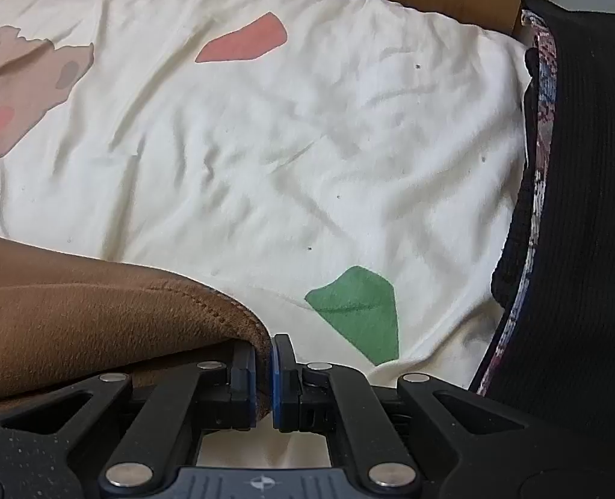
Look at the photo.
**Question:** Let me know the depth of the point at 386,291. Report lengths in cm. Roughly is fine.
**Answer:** 24

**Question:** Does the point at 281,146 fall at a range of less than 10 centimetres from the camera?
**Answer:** nope

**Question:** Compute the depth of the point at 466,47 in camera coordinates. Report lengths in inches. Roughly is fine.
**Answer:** 13

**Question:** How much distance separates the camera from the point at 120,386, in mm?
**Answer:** 80

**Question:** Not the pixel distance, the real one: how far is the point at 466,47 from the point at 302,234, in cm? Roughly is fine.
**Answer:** 22

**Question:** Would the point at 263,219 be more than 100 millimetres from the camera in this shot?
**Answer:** yep

